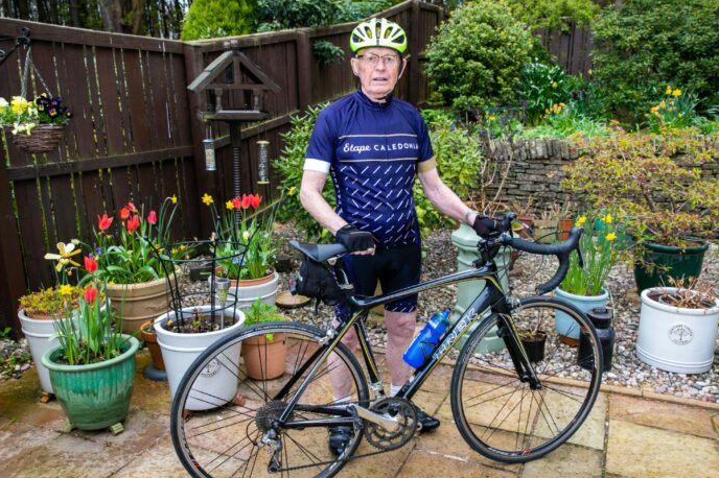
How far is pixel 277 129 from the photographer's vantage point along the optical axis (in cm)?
633

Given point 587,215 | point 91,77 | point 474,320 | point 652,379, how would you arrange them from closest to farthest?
point 474,320 → point 652,379 → point 91,77 → point 587,215

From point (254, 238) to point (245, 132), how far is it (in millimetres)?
2122

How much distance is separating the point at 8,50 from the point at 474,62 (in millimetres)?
6042

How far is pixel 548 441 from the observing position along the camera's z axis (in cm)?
265

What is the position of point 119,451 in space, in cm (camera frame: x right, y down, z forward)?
(-107, 95, 266)

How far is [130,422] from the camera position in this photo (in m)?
2.90

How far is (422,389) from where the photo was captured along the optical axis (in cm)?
322

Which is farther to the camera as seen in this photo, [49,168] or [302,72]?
[302,72]

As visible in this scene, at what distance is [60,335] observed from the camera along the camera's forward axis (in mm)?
2834

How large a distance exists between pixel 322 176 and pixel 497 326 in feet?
3.24

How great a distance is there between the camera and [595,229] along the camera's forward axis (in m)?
4.91

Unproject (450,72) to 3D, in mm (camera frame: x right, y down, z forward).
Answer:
(1302, -2372, 8447)

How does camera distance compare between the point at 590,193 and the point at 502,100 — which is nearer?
the point at 590,193

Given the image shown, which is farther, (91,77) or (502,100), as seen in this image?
(502,100)

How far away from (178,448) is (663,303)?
9.03 ft

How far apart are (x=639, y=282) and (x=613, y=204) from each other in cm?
61

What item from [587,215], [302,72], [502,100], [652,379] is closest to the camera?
[652,379]

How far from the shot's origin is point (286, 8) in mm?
7440

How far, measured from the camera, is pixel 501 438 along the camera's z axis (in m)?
2.78

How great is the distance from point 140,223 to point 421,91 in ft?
23.7

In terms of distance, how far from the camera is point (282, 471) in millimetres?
2377

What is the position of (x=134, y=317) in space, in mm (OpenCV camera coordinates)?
(-1379, 483, 3659)
